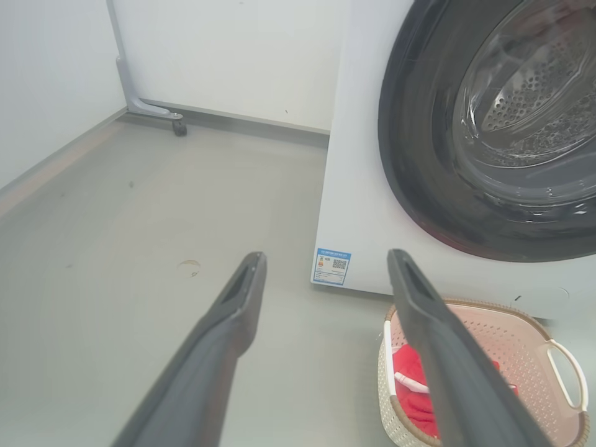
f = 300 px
### the camera and the surface at (262,202) more than 2100 mm apart? (yes/no)
No

### Compute the depth of the surface at (411,396) in camera coordinates.
Approximately 476 mm

### How much more remote from the camera is the surface at (59,146) than the surface at (408,395)?
Approximately 495 mm

### Depth-wise, the surface at (523,95) or the surface at (98,147): which comes first?
The surface at (523,95)

### Let me know the depth of the surface at (228,207).
Approximately 904 mm

### how far is the surface at (228,207) from the surface at (59,146) in real life
Approximately 541 mm

### How far apart, point to point, are the surface at (523,95) and the surface at (98,147)?
Approximately 1224 mm

